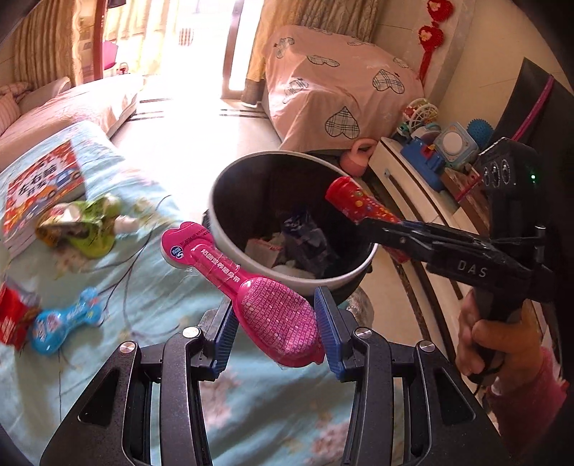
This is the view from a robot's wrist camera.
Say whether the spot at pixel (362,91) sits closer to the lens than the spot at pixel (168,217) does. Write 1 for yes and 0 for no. 0
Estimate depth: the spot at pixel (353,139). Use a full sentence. The spot at pixel (353,139) is at a depth of 112.4 cm.
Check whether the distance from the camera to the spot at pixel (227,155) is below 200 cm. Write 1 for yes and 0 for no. 1
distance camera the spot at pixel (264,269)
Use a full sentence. Relative to the camera, the spot at pixel (264,269) sits at a depth of 18.4 cm.
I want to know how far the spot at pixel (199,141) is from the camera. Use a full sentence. From where the picture was taken, the spot at pixel (199,141) is about 125.2 cm away.
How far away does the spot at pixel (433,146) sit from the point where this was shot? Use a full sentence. The spot at pixel (433,146) lies at roughly 80.0 cm from the camera.
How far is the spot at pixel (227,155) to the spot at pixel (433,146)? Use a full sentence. From the spot at pixel (227,155) to the spot at pixel (433,146) it is 111.2 cm.
